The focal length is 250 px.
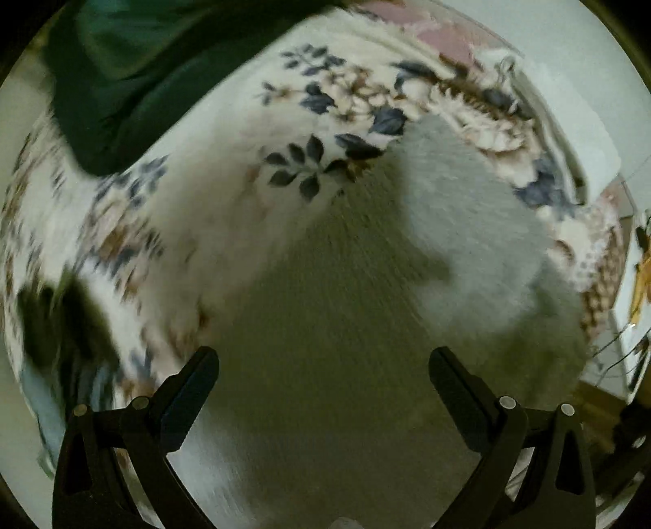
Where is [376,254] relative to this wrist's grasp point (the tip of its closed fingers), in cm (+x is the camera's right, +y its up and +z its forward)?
(3.1, 4.8, 3.2)

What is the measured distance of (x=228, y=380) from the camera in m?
0.167

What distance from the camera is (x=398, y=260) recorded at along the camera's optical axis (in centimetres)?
16.0

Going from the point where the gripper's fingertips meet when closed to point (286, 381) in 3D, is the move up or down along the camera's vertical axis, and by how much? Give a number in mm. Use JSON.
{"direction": "down", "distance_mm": 40}

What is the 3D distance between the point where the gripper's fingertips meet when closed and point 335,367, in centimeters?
4.1

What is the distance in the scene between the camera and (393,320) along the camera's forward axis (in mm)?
157

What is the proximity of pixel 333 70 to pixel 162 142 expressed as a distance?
16.9 cm

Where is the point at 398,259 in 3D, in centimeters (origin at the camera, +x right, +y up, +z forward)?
(4.6, 0.8, 16.0)

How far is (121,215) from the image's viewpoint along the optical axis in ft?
0.615

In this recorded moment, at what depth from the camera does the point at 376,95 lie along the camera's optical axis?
6.40 inches

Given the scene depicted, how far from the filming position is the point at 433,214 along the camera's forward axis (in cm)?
16.0

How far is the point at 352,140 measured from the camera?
16.6cm

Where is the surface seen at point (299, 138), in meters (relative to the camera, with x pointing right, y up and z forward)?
(-0.021, 0.100, 0.168)

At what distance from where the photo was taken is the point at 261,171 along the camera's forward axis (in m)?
0.170

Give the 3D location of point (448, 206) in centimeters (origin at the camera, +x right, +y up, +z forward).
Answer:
(8.6, 4.6, 15.9)

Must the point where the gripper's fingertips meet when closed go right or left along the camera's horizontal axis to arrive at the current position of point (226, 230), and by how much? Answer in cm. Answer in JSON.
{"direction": "left", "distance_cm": 7.6}

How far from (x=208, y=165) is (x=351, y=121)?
0.390 ft

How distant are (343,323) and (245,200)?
112 millimetres

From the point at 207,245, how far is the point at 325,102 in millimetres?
145

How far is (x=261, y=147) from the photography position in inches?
6.70

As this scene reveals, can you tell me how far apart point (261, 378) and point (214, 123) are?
211mm

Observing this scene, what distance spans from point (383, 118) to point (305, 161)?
7.1 centimetres
